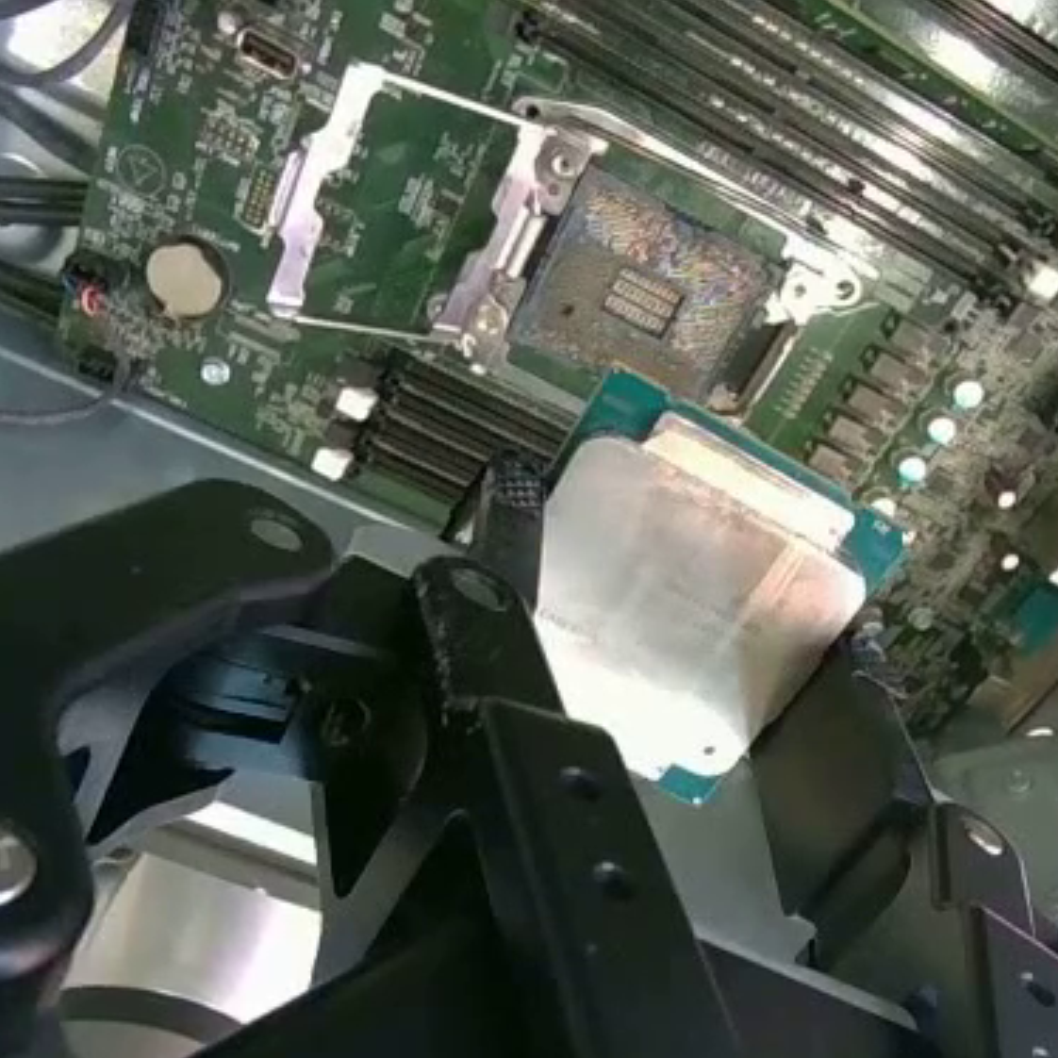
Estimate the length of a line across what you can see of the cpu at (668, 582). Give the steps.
Physical size ~ 4.3 cm
Opposite edges: (546, 497), (805, 678)
Size in the image = sqrt((805 - 546)**2 + (678 - 497)**2) = 316 px
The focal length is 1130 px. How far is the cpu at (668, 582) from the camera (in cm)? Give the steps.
Depth = focal length * physical size / size in the image = 1130 * 4.3 / 316 = 15.4 cm
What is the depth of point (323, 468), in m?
0.317
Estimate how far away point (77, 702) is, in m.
0.076
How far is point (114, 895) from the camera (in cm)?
40.2
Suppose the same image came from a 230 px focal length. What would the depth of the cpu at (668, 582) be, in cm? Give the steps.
Depth = focal length * physical size / size in the image = 230 * 4.3 / 316 = 3.1 cm
